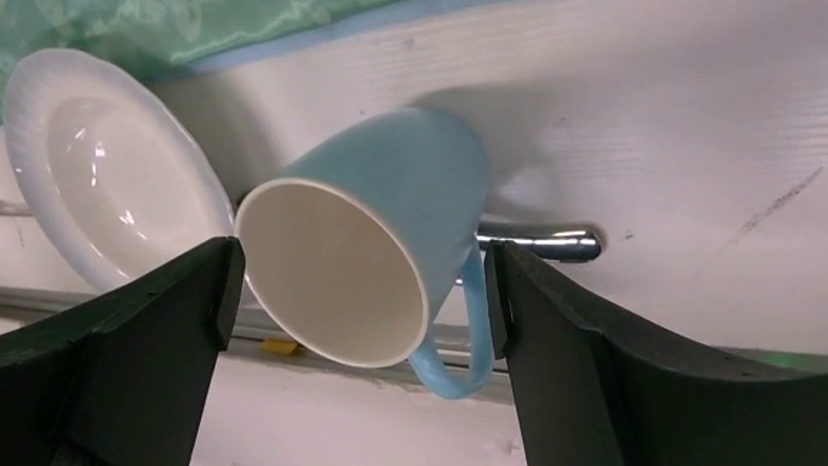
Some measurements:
* **Euclidean distance to the handle at pixel <426, 362> from fingertips:** 8.5 cm
* **gripper lateral delta to the mug at pixel <360, 239>:** 0.5 cm to the left
* **left or right the white plate at pixel <119, 183>:** Left
* **tool tip to the mug at pixel <360, 239> along axis:** 5.5 cm
* **end effector to the white plate at pixel <119, 183> axial:** 18.3 cm
